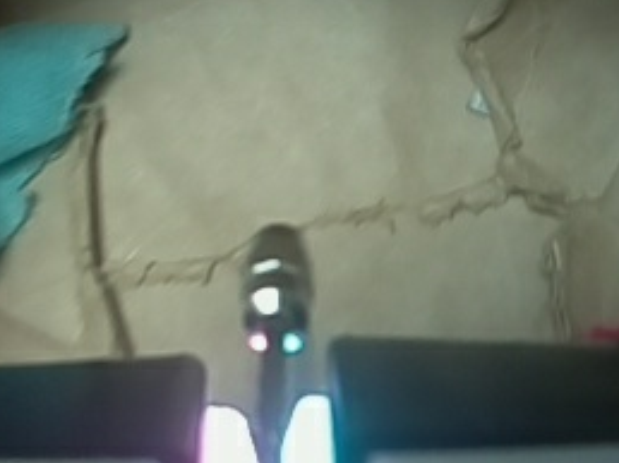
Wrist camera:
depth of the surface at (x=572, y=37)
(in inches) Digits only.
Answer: 7.4
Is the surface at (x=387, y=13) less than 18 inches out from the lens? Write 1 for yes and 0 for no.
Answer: 1
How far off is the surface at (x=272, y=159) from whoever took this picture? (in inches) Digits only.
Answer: 7.5
